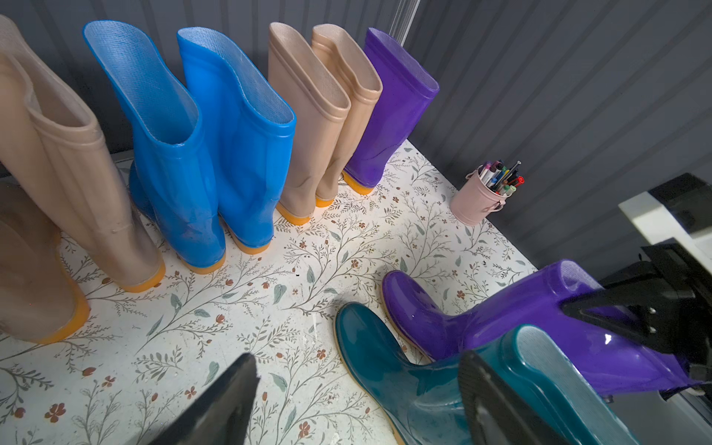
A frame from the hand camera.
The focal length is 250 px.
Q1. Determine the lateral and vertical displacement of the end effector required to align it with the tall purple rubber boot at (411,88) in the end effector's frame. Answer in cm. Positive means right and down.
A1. +8.8, -8.6

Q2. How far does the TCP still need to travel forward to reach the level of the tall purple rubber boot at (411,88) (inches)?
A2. 14.7

